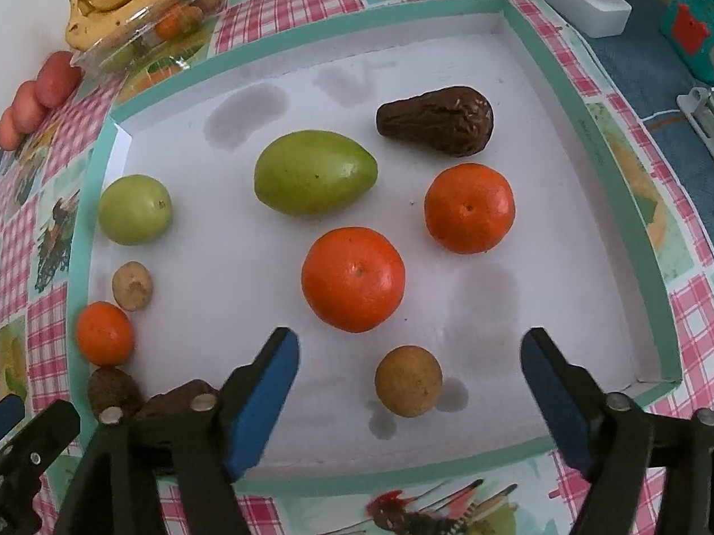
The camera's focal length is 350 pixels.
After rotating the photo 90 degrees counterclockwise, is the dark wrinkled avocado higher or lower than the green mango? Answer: higher
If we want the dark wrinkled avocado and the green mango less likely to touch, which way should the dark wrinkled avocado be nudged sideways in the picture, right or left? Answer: right
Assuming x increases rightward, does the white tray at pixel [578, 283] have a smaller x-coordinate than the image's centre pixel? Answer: no
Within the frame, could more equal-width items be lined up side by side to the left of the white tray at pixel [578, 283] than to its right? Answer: yes
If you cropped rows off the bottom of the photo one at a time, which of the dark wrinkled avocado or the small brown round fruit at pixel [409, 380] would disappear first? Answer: the small brown round fruit
